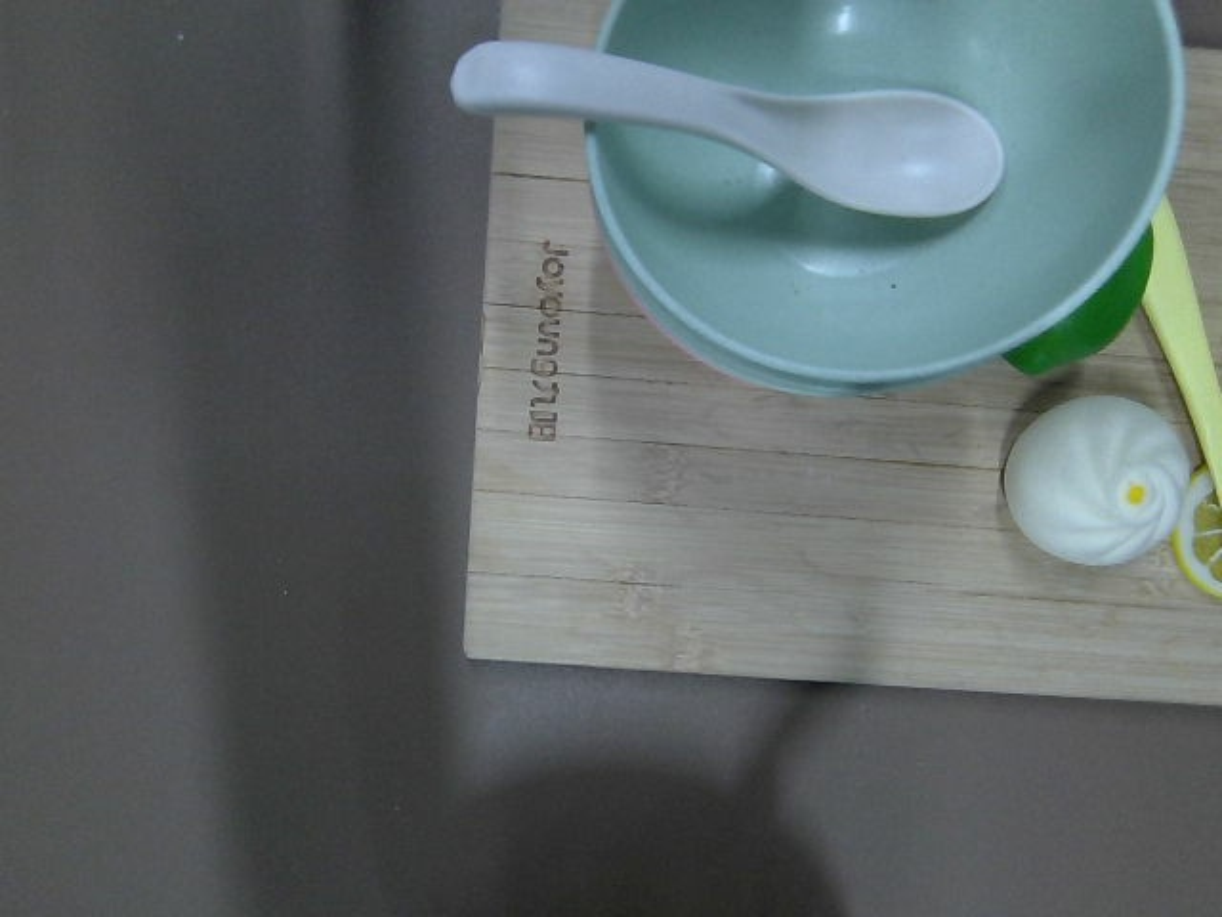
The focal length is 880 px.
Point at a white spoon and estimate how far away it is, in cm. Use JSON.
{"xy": [884, 151], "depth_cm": 24.5}
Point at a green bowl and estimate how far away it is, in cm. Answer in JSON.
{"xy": [791, 291], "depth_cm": 25.5}
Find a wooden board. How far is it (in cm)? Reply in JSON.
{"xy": [707, 524], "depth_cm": 32.5}
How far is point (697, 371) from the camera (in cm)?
31.8
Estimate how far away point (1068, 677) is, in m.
0.336
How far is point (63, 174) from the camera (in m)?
0.315
